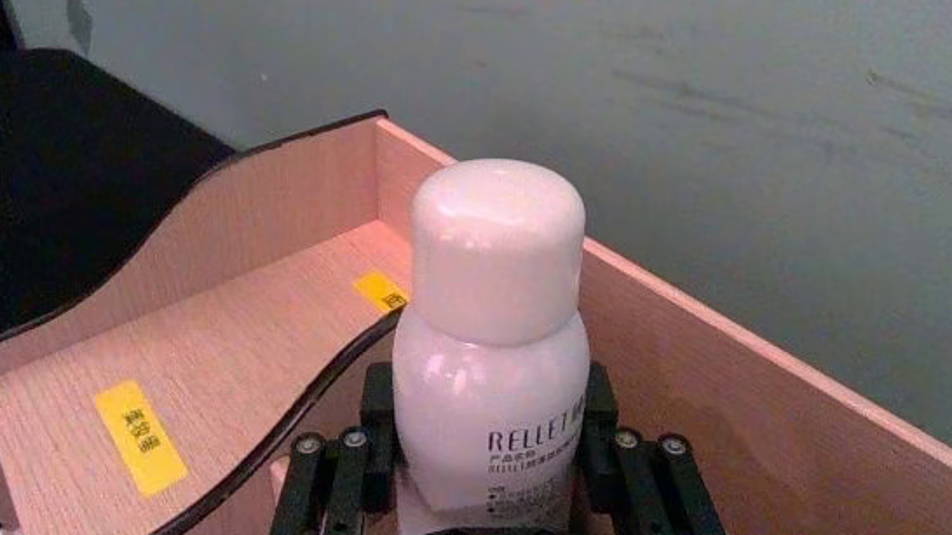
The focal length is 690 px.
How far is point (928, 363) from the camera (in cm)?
25.3
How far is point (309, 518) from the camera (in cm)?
12.1
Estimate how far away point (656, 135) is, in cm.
29.7
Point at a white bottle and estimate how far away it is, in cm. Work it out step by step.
Location: (490, 352)
Edges: (394, 350), (586, 343)
Size in the image = sqrt((586 - 394)**2 + (350 - 343)**2) = 192 px
Physical size ~ 3.7 cm
Distance = focal length * physical size / size in the image = 690 * 3.7 / 192 = 13.3 cm
